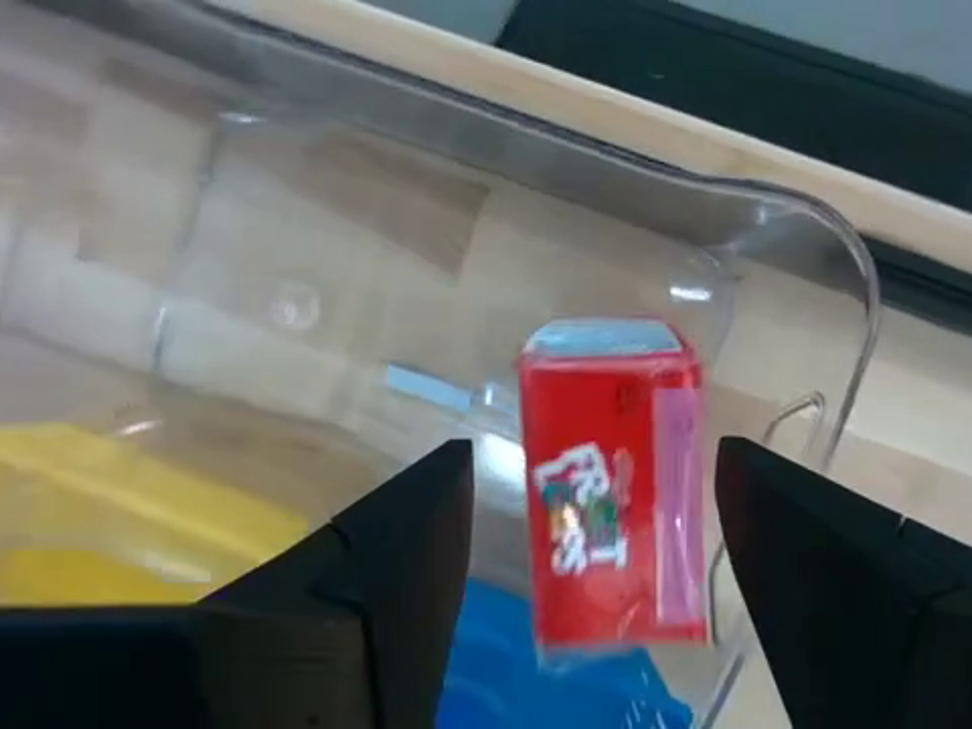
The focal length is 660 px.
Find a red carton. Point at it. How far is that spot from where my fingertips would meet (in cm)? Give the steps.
Where the fingertips would meet: at (609, 478), depth ≈ 10.9 cm
Red carton: at (606, 367), depth ≈ 14.5 cm
Forward = object depth − fingertip depth = 14.5 − 10.9 = 3.6 cm
Right of the fingertips ≈ 0.3 cm
Down from the fingertips ≈ -1.8 cm
Straight-line distance = √(forward² + right² + down²) = √(3.6² + 0.3² + (-1.8)²) = 4.0 cm
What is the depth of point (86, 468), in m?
0.260
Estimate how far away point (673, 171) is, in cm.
25.4
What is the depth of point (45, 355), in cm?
28.8
